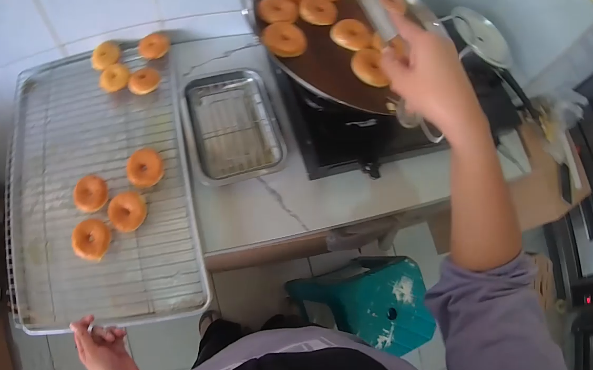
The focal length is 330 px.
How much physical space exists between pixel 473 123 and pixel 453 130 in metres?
0.02

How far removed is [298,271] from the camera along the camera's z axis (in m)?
1.30

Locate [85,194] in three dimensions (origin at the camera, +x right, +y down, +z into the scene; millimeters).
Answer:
(-384, 17, 504)

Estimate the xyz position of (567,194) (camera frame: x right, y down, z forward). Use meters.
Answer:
(0.950, 0.026, 0.833)

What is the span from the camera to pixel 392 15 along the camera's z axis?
0.970ft

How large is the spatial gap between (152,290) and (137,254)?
71 mm

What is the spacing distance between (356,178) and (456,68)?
0.43 meters

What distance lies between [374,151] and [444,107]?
42.5 cm

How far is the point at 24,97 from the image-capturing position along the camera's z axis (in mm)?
565

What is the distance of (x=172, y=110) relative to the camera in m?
0.61

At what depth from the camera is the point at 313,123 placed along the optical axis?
0.63 m

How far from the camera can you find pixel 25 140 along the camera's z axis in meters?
0.54

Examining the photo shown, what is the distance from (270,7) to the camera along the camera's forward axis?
50.5cm

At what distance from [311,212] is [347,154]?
13.6 cm

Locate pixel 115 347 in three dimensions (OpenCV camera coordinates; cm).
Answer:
(-25.4, 23.5, 37.1)

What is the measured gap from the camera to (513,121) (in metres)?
0.85

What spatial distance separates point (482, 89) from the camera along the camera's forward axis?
0.79 meters
